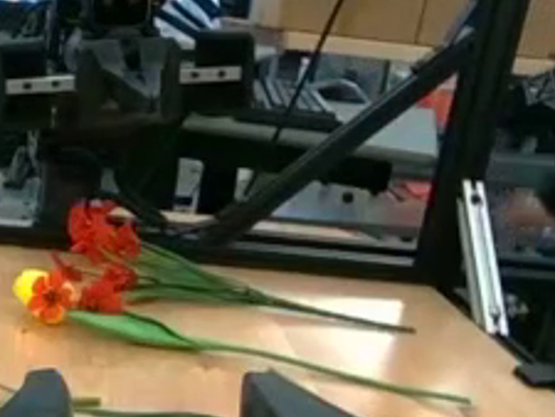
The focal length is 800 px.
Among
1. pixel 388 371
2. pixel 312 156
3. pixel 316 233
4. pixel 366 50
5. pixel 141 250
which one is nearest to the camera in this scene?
pixel 388 371

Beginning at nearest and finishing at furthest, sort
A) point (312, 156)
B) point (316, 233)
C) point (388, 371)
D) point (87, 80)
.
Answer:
1. point (87, 80)
2. point (388, 371)
3. point (312, 156)
4. point (316, 233)

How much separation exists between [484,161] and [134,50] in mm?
387

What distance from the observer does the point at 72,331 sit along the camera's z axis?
0.556 metres

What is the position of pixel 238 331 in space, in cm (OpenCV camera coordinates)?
(-3.1, 9.4, 61.6)

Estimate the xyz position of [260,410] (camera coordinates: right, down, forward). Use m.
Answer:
(-0.002, 0.026, 0.104)

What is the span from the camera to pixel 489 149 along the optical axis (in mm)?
804

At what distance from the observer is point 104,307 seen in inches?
22.96

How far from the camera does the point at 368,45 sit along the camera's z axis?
2529 mm

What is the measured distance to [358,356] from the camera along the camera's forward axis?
0.617 m

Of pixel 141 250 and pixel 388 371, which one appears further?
pixel 141 250

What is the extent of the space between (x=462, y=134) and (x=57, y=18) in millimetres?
390

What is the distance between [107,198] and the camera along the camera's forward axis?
76.2cm

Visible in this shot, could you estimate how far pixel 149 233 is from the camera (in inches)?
29.98

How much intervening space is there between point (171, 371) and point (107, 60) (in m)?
0.212

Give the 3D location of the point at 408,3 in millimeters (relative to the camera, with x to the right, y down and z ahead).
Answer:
(356, -589, 2536)

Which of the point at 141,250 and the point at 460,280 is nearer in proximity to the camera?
the point at 141,250

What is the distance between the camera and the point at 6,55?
0.531 meters

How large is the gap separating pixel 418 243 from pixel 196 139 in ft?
1.525

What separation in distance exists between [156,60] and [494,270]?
37.9 cm

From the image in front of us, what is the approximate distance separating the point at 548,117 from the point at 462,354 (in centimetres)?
43.1

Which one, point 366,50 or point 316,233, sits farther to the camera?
point 366,50

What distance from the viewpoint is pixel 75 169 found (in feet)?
2.345
